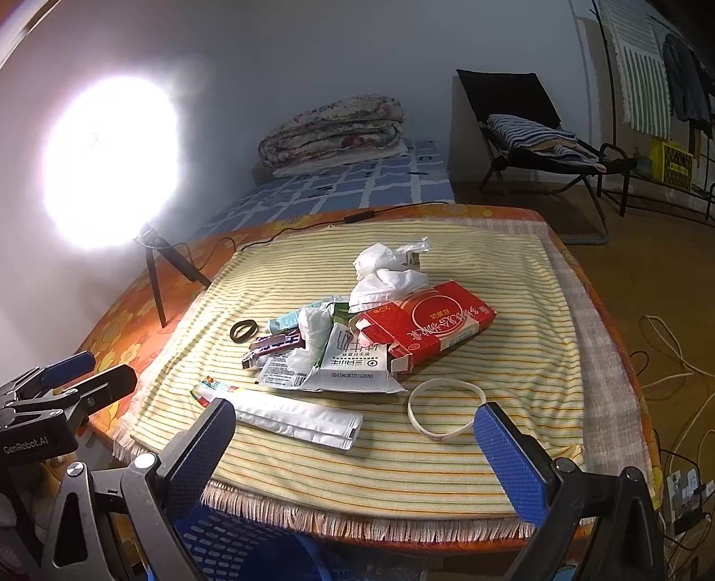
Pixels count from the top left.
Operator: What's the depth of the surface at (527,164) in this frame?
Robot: Around 34.4in.
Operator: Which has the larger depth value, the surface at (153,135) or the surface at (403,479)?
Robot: The surface at (153,135).
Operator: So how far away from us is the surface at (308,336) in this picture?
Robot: Around 11.9in.
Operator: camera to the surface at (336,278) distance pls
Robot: Around 17.4in.
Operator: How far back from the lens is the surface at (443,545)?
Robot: Around 5.9in.
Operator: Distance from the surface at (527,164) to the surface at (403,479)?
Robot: Around 43.5in.
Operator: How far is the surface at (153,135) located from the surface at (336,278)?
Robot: Around 16.6in.
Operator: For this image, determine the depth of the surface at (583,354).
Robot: Around 9.8in.
